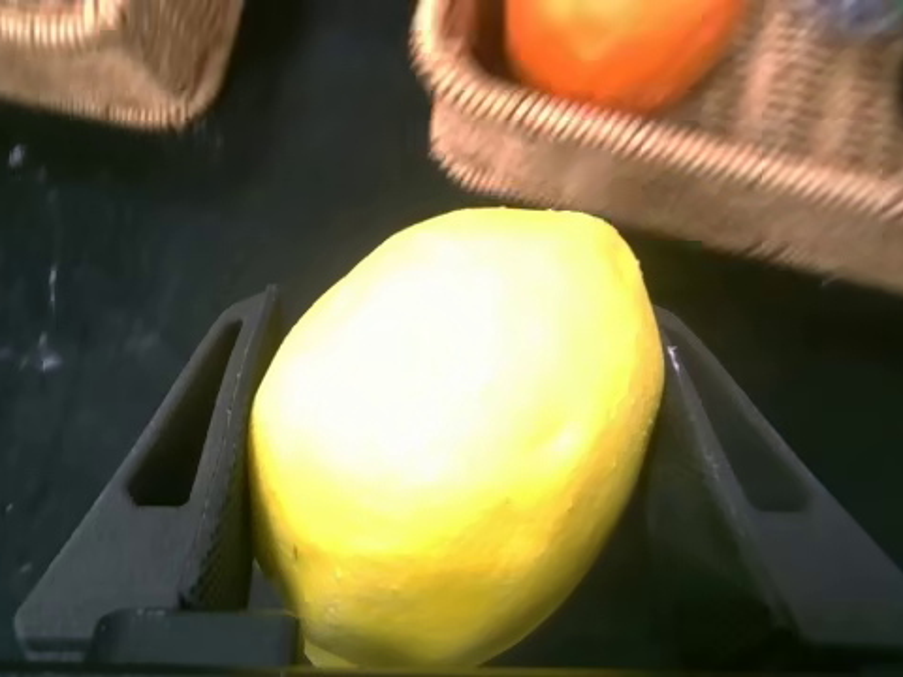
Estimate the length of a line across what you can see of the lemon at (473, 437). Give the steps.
Real span ~ 6.0 cm
Opposite edges: (251, 437), (648, 437)
Span in the image = 648 - 251 = 397 px
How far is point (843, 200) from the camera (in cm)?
15.5
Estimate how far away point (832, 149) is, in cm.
21.5
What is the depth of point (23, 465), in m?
0.248
